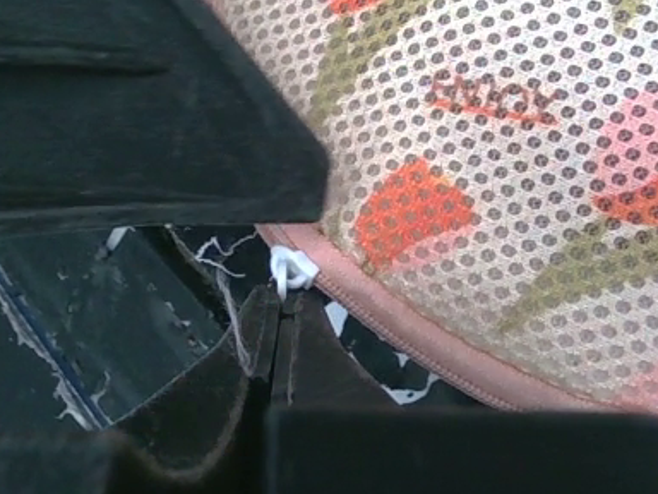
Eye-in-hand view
Relative to the camera, the point at (x=57, y=283) sits at a depth of 27.7 centimetres.
In the real scene, the point at (x=569, y=227) and the point at (x=317, y=103) are separated by 5.2 centimetres, point to point.
From where the picture was taken, the point at (x=569, y=227) is about 12.3 centimetres away.
Of the point at (x=16, y=35) and the point at (x=547, y=158), the one nearer the lens is the point at (x=16, y=35).
In this image, the depth of the point at (x=317, y=103) is roughly 14.2 centimetres.
The depth of the point at (x=216, y=23) is 10.4 centimetres.
The point at (x=57, y=283) and the point at (x=16, y=35) sit about 19.6 centimetres from each other.
Measured from the camera, the point at (x=360, y=289) is 13.5 centimetres away.
